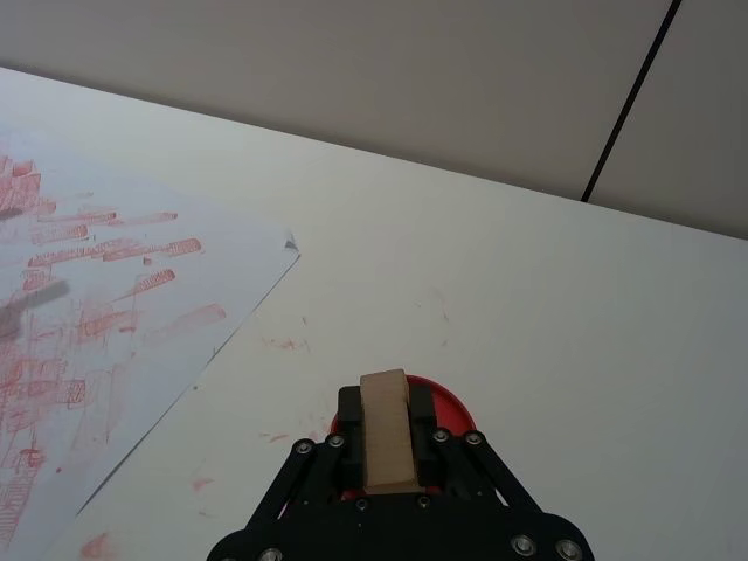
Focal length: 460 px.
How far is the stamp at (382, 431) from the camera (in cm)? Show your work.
Actual size ~ 1.5 cm
Edge pixels: (363, 433), (409, 430)
Apparent size = sqrt((409 - 363)**2 + (433 - 430)**2) = 46 px
Distance from the camera = focal length * actual size / apparent size = 460 * 1.5 / 46 = 15.0 cm
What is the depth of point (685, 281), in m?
0.265
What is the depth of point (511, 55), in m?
0.283
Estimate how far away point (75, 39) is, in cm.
41.4
